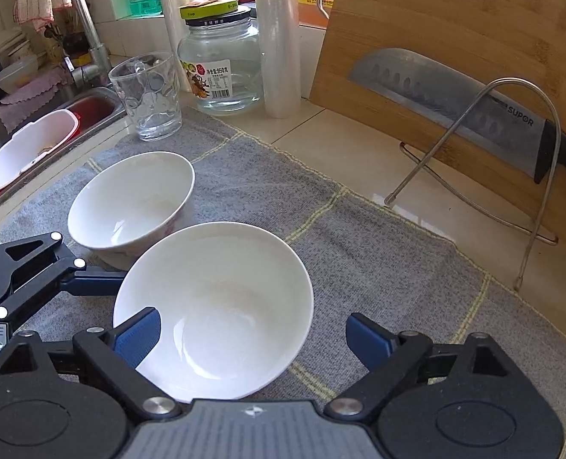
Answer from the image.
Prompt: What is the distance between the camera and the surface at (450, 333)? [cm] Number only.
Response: 19.7

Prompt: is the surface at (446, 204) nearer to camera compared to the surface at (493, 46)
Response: No

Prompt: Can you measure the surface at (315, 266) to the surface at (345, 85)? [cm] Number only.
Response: 16.6

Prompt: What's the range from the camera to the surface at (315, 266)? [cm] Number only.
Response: 23.9

